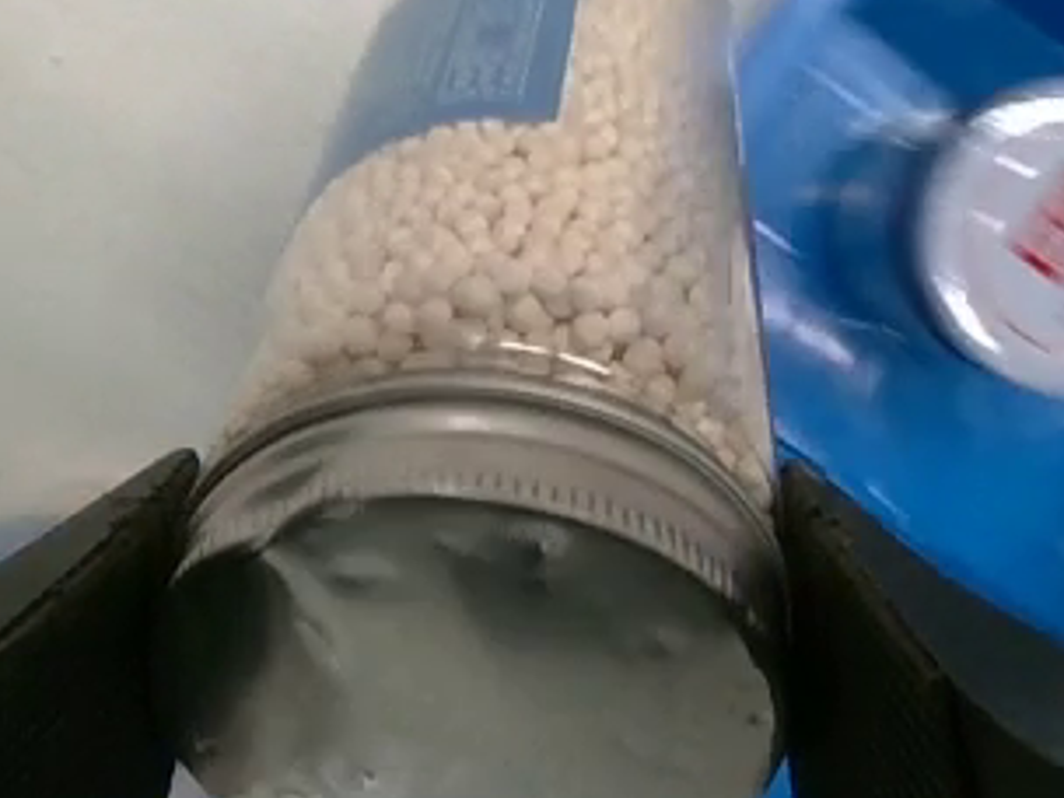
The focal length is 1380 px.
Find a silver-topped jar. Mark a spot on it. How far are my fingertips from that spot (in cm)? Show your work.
Where the fingertips would meet: at (488, 492), depth ≈ 14.9 cm
Silver-topped jar: at (530, 180), depth ≈ 13.7 cm
Forward = object depth - fingertip depth = 13.7 - 14.9 = -1.2 cm
Right of the fingertips ≈ 0.5 cm
Down from the fingertips ≈ -3.2 cm
Distance = sqrt(forward^2 + right^2 + down^2) = sqrt((-1.2)^2 + 0.5^2 + (-3.2)^2) = 3.5 cm
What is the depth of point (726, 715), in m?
0.113
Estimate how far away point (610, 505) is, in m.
0.107
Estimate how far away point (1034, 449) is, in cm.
36.5
